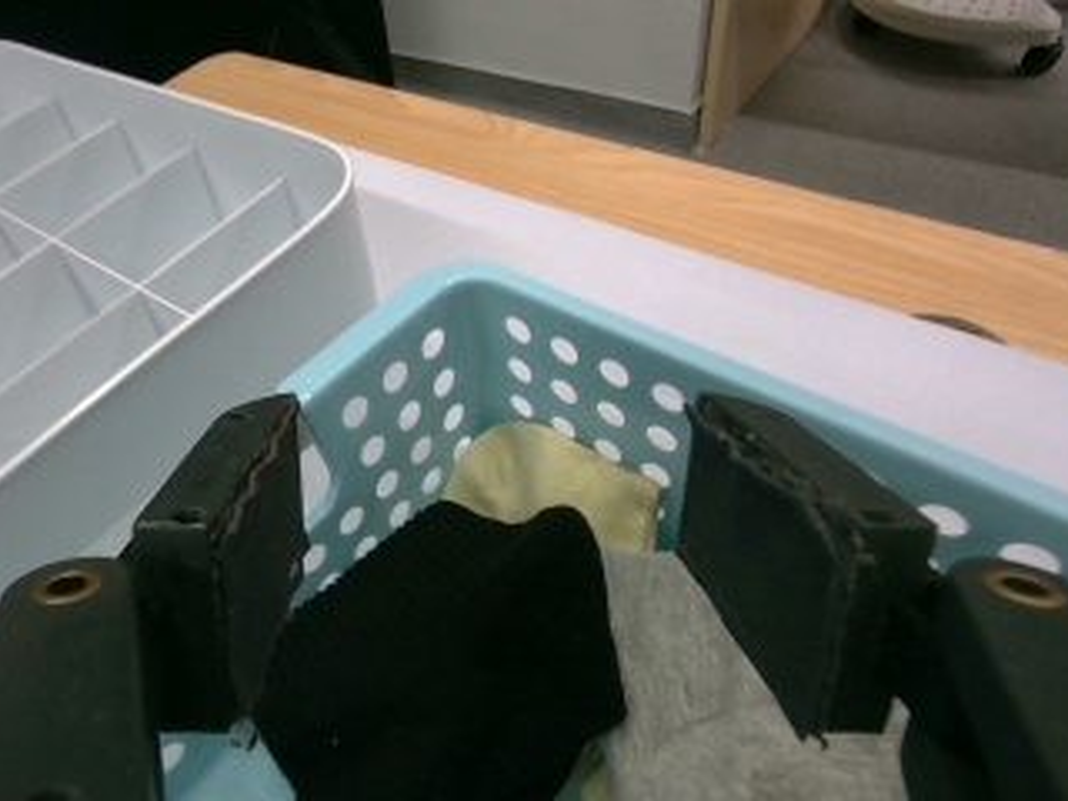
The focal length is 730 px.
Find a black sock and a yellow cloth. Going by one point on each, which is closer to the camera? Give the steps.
Black sock: pixel (445, 652), depth: about 16.1 cm
Yellow cloth: pixel (562, 478), depth: about 20.6 cm
Comparison: 16.1 < 20.6
Answer: black sock
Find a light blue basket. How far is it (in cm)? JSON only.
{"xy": [512, 358], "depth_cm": 20.8}
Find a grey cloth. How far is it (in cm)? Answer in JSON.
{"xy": [679, 665], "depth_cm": 16.7}
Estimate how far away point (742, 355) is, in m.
0.269
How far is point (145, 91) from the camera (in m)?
0.325
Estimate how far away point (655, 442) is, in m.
0.188
